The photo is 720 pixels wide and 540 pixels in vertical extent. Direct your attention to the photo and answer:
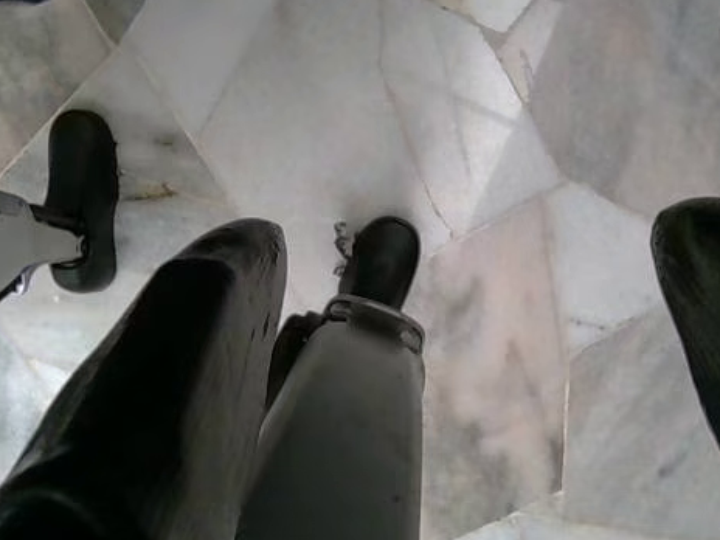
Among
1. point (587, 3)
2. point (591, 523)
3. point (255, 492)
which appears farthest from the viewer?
point (591, 523)

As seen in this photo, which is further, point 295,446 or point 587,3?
point 587,3

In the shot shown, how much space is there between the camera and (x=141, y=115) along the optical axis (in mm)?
638

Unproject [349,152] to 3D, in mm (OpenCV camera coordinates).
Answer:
(-10, -120, 636)

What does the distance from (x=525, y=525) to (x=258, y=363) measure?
71.6 cm

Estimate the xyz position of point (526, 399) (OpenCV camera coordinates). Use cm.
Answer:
(17.9, 13.8, 68.3)

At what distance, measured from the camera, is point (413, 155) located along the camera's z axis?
63.3 centimetres

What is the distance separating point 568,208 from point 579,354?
0.511 feet

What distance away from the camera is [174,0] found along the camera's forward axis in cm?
60.8

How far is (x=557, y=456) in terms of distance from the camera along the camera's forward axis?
2.287 feet

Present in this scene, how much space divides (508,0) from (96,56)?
1.367ft

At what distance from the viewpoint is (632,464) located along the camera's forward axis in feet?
2.28

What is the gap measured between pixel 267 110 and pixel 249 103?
20mm

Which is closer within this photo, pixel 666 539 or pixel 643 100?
pixel 643 100

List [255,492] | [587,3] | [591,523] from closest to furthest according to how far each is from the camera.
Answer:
[255,492] < [587,3] < [591,523]

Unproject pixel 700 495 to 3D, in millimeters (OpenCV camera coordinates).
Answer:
(374, 247, 700)

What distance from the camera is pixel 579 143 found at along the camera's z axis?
623 millimetres

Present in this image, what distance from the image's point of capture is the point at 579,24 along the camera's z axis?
59.9 cm

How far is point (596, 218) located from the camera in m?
0.64

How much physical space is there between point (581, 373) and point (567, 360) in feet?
0.07

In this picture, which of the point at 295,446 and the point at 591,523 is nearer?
the point at 295,446

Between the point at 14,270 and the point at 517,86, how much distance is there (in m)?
0.48

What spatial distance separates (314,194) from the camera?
0.65 metres
